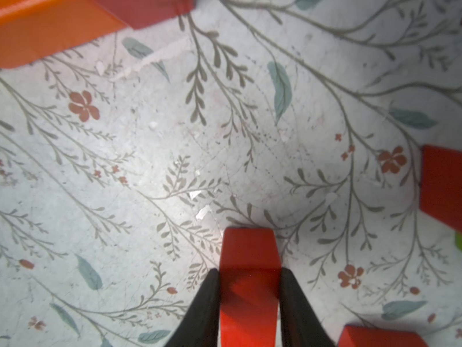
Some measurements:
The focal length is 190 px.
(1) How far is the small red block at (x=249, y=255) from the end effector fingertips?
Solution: approximately 0.5 inches
